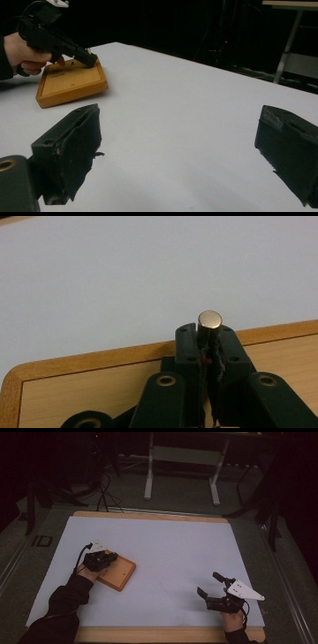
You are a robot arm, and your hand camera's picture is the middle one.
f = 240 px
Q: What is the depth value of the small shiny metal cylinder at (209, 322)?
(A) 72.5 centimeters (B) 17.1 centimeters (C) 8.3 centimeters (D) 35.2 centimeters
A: C
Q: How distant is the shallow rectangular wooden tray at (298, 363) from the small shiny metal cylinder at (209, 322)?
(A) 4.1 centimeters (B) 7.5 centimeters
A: B
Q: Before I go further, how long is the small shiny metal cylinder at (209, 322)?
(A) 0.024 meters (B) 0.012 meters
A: B
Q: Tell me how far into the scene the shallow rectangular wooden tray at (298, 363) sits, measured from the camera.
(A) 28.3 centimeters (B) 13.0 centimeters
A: B
